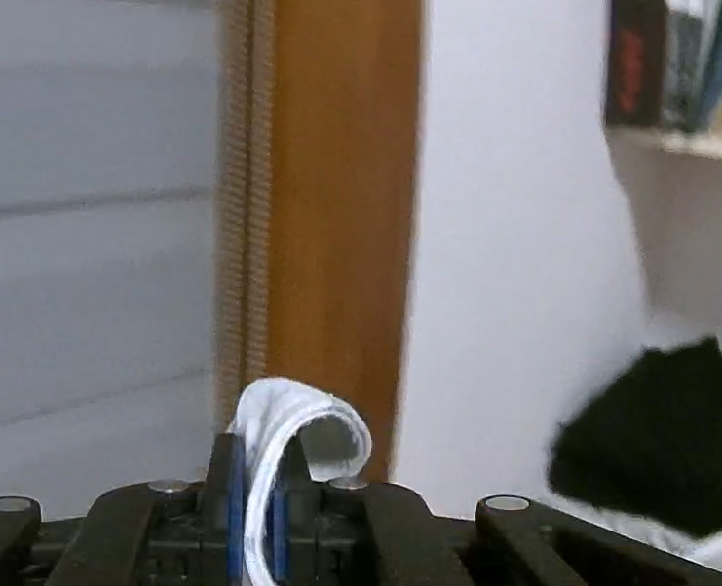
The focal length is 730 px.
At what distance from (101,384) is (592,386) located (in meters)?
0.608

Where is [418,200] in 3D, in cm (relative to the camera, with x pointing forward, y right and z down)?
(49.2, 4.0, -6.3)

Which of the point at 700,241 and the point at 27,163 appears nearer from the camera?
the point at 27,163

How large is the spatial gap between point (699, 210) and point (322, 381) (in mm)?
674

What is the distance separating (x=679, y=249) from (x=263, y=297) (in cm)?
68.3

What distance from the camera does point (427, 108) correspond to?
1.586 ft

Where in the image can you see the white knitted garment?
(269, 419)

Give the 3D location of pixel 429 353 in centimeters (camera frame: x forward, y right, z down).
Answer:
(54.7, 5.2, 4.6)

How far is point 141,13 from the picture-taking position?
1.265ft

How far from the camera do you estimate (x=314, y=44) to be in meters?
0.415

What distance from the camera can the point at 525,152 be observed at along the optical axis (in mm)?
600

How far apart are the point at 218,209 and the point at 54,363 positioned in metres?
0.144

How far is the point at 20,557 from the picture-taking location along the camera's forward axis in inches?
3.16

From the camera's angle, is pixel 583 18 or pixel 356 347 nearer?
pixel 356 347

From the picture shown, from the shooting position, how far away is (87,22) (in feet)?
1.184

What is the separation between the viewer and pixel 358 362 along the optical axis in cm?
46.7

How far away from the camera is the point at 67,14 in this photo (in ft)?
1.151

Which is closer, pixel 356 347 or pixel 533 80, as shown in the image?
pixel 356 347
